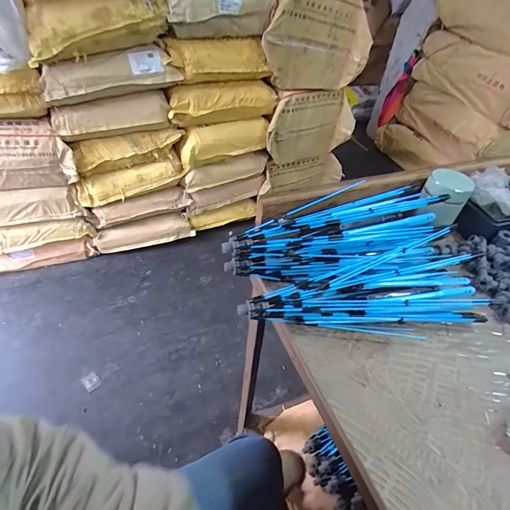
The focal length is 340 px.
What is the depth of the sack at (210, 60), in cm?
126.8
